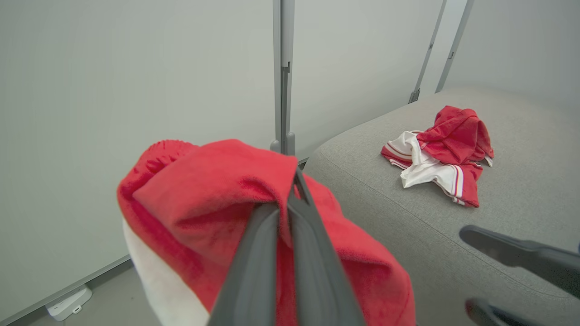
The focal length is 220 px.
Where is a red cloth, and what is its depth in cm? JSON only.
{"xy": [456, 141], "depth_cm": 43.5}
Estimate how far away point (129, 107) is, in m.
0.461
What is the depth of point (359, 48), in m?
0.871
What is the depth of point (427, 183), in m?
0.428
